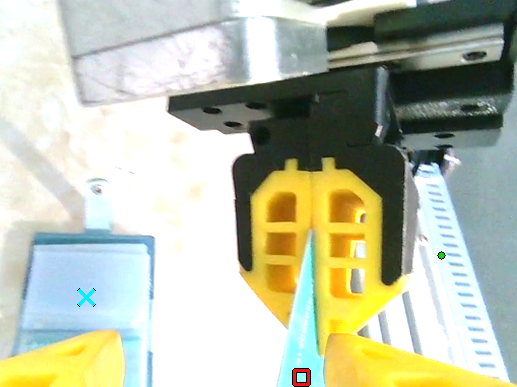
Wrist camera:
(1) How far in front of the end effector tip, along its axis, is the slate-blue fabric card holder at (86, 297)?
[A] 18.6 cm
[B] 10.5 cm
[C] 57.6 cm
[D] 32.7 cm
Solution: A
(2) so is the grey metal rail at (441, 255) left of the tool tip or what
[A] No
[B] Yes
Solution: A
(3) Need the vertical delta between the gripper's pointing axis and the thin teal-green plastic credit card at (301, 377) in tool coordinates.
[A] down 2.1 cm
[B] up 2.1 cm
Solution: A
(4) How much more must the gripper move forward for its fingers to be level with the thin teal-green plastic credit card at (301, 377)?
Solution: 1.2 cm
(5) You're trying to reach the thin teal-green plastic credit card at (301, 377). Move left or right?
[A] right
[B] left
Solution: A
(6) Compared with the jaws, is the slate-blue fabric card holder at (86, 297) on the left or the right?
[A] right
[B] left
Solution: B
